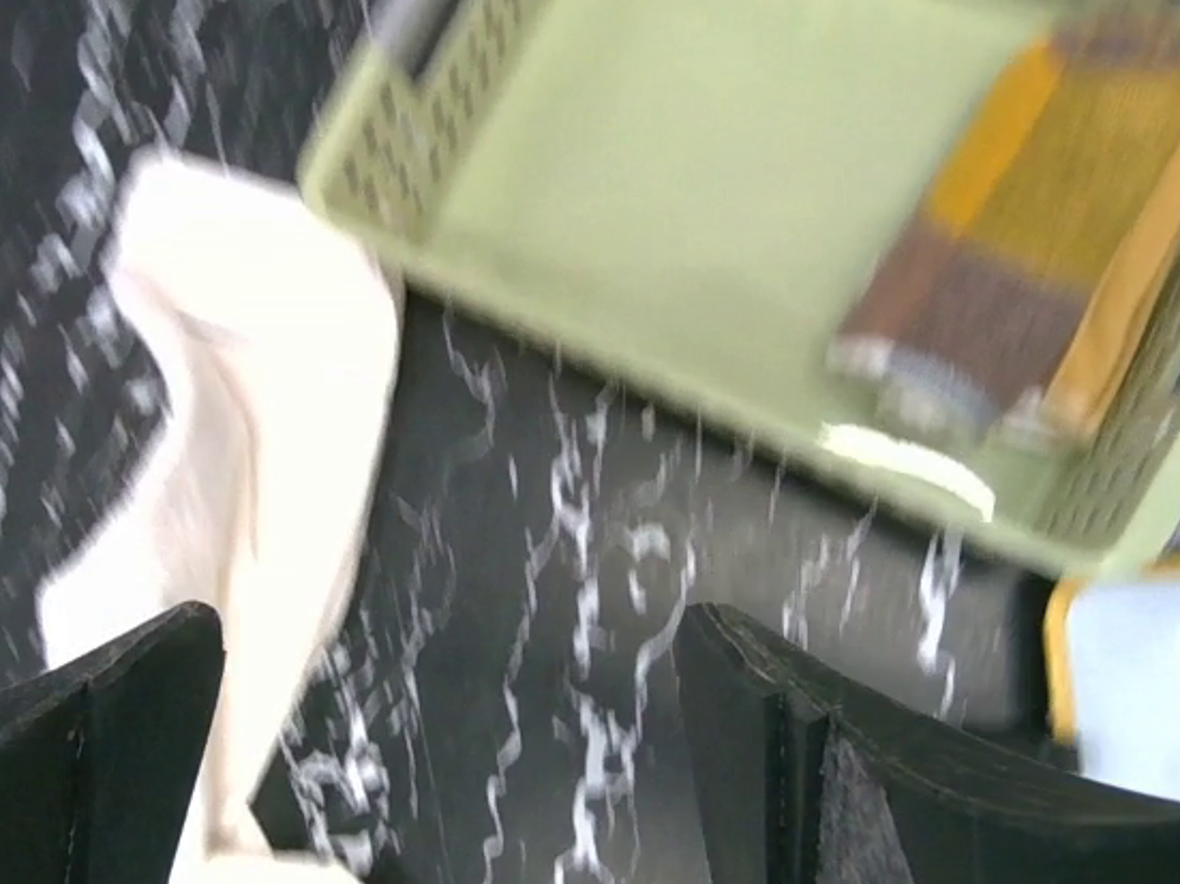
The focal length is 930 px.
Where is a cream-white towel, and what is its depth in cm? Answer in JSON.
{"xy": [260, 307], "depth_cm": 41.9}
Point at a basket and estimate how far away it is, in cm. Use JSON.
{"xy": [632, 163], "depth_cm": 38.4}
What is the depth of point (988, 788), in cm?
7.1
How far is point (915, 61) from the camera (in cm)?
35.8
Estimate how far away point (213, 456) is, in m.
0.375
